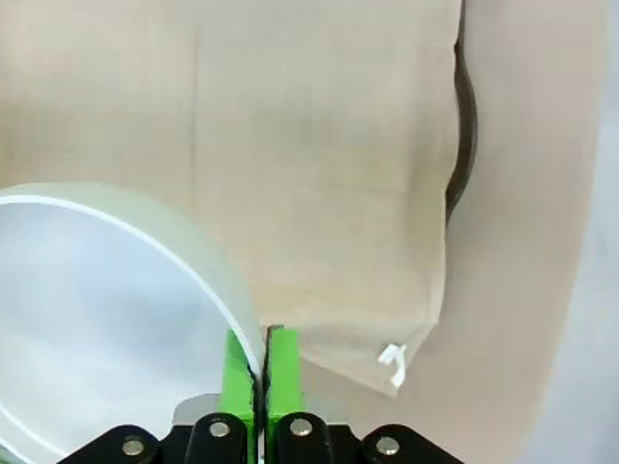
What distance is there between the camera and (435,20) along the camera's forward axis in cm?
37.9

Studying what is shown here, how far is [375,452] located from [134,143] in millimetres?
370

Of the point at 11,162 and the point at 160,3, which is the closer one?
the point at 160,3

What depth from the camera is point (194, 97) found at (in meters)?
0.41

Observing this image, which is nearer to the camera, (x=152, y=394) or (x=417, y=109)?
(x=152, y=394)

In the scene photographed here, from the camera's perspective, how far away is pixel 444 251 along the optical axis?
403 mm

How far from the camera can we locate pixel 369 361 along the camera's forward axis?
453 mm

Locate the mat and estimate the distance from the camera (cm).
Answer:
[218,88], 40.7 cm

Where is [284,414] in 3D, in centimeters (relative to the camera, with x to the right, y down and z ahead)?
(-0.5, 3.9, 11.6)

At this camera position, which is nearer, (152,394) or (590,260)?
(152,394)

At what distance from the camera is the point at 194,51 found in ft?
1.32

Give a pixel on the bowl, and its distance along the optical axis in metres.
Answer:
(71, 318), 0.167 metres

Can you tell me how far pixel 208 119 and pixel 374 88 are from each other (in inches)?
4.99

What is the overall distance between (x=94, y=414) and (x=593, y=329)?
1514 mm

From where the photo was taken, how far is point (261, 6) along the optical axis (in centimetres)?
38.9

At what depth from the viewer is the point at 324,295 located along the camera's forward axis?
429mm

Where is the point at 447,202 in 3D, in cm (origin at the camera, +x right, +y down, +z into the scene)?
(10.1, -2.1, 39.7)

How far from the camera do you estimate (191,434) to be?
0.11 metres

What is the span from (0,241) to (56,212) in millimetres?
23
